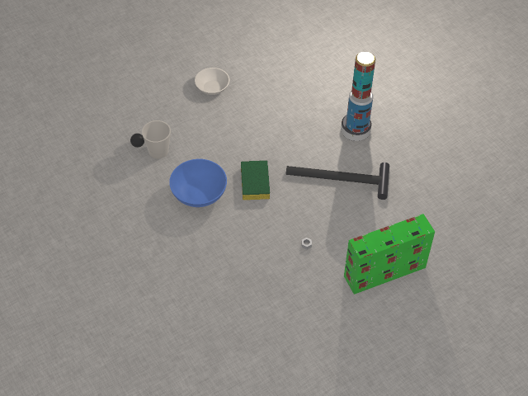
the can near (363, 75) z distance from camera ... 8.5 ft
the bowl near (198, 182) depth estimate ... 8.8 ft
the hammer near (347, 176) camera depth ... 8.8 ft
closer to camera (the surface at (286, 161) vs the surface at (18, 360)) ... The surface at (18, 360)
the box near (388, 253) distance from viewpoint ... 7.8 ft
the surface at (204, 177) distance to camera ... 8.8 ft
